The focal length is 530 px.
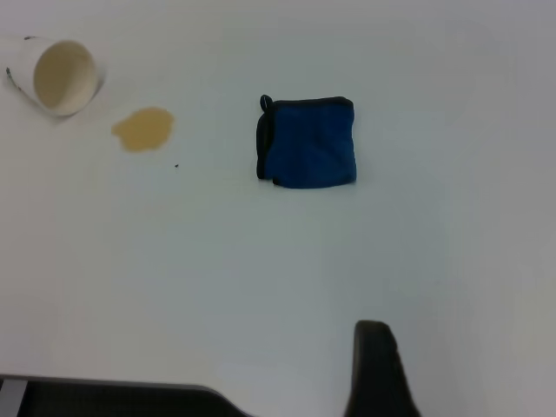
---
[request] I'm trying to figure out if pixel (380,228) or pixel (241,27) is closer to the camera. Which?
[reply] pixel (380,228)
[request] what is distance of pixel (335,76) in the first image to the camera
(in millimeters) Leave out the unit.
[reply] 664
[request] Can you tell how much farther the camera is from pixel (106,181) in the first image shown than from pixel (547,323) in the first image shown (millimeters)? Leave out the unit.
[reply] 122
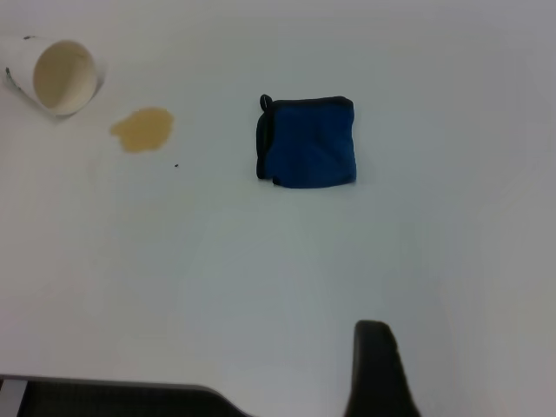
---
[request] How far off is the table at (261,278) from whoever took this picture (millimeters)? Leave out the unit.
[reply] 527
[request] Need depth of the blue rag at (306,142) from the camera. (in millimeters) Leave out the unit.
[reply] 594
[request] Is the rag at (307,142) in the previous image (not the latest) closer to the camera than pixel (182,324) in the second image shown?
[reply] No
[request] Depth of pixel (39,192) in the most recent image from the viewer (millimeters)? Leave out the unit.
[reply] 602
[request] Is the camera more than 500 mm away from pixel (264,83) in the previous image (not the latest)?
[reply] Yes
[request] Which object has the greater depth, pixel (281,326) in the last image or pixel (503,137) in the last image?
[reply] pixel (503,137) in the last image
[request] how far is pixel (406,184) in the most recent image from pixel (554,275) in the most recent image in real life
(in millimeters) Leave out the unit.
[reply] 166
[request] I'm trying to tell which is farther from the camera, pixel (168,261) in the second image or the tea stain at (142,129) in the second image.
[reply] tea stain at (142,129) in the second image
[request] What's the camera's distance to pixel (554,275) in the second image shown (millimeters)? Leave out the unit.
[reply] 504
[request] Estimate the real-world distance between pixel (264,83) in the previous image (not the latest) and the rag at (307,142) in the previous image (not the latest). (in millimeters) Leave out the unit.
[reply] 121
